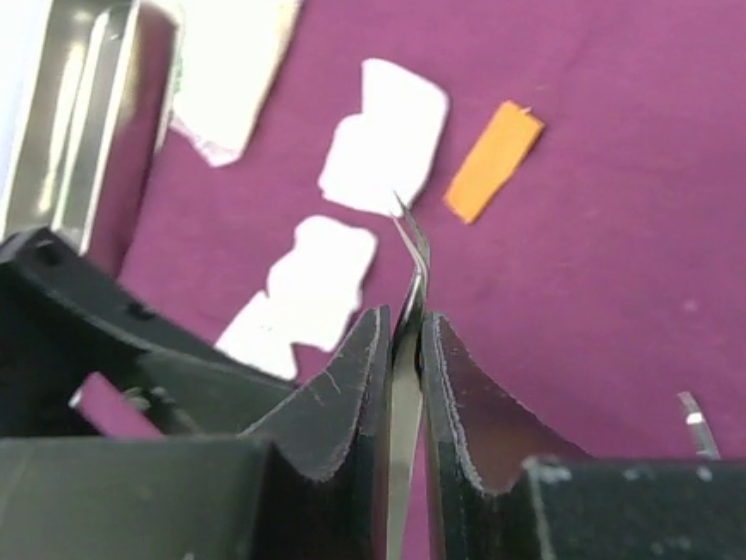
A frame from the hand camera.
Looking at the small orange strip at <513, 131> and the purple cloth at <712, 2>, what sits nearer the lens is the purple cloth.
Tip to tip, the small orange strip at <513, 131> measures about 57 mm.
